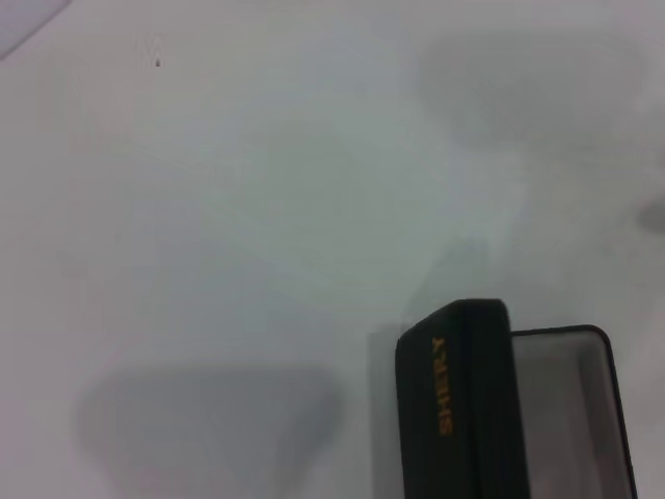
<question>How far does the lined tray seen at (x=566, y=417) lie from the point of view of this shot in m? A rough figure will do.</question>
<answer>0.25</answer>
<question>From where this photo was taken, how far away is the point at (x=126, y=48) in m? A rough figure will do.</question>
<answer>0.33</answer>
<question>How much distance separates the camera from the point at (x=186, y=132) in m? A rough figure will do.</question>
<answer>0.31</answer>
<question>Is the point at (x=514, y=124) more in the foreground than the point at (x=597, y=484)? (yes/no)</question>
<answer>No</answer>
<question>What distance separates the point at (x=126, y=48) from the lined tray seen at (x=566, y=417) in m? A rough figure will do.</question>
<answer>0.28</answer>
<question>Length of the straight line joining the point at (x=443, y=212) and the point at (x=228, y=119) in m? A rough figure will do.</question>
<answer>0.12</answer>
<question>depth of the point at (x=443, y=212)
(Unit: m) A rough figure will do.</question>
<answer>0.29</answer>
